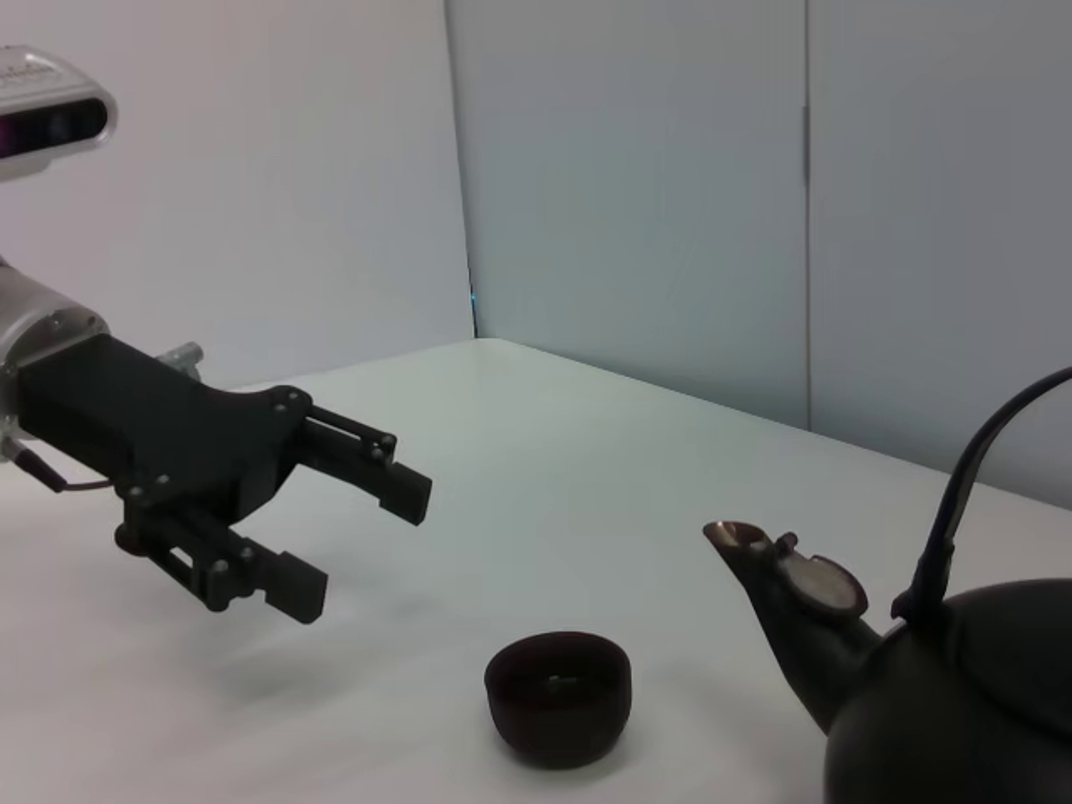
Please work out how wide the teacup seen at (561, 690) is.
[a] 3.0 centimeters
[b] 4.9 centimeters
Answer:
[b] 4.9 centimeters
